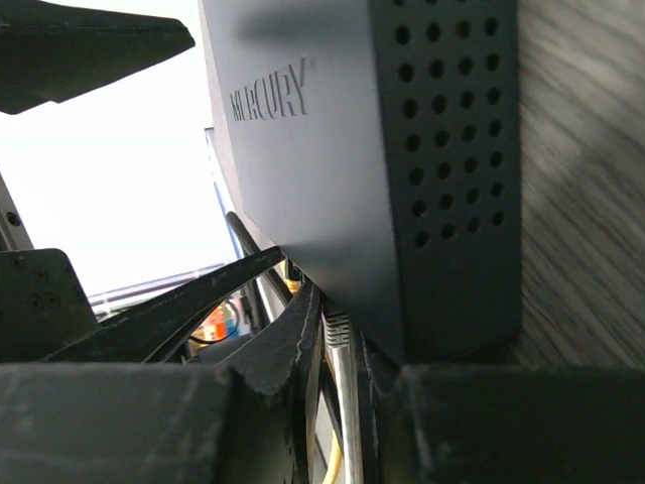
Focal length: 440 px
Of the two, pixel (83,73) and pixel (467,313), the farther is pixel (83,73).
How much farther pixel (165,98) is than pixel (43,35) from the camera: 394 millimeters.
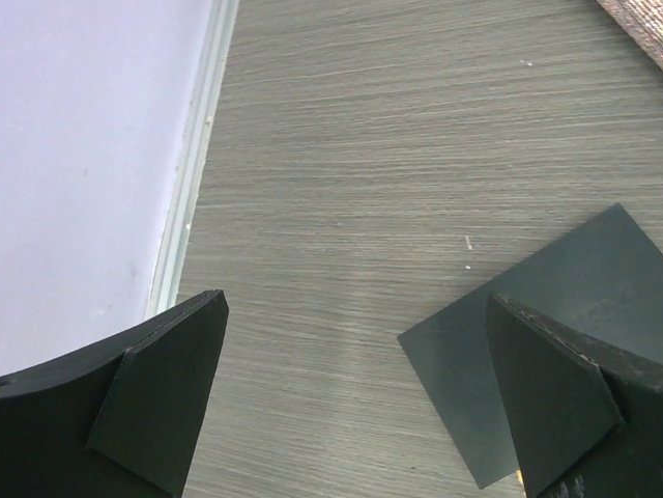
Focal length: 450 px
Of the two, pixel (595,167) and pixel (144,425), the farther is pixel (595,167).
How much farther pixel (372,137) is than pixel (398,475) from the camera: 74 millimeters.
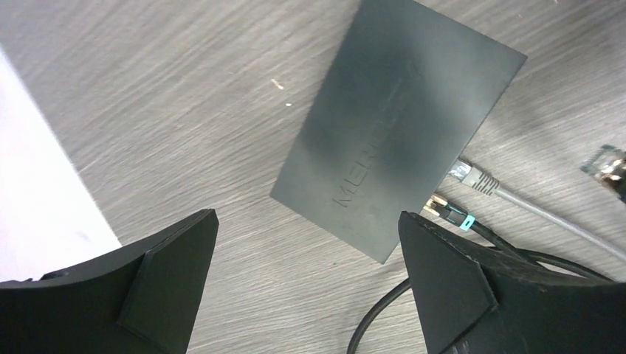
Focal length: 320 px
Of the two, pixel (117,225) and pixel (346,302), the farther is pixel (117,225).
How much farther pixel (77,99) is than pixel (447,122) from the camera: 110 millimeters.
